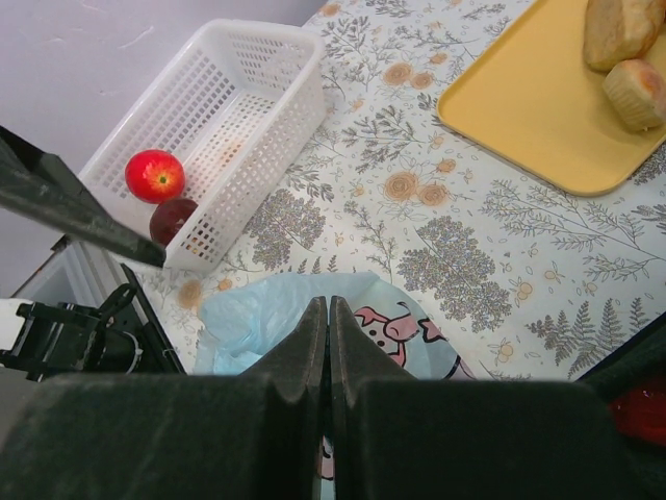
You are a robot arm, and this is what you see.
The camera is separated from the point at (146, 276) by 23 in.
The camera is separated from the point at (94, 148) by 25 in.
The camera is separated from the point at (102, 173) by 23 in.
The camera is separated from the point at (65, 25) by 21 in.
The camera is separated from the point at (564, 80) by 17 in.
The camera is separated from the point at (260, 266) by 20 in.
